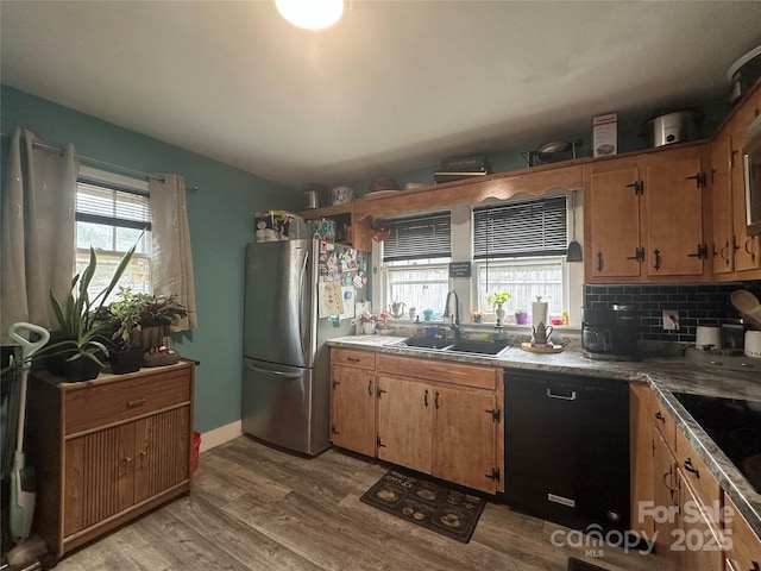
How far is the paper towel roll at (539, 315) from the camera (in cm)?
227.7
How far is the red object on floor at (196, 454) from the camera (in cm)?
227.0
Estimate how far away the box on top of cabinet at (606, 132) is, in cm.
193.8
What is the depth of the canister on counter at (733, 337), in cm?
175.2
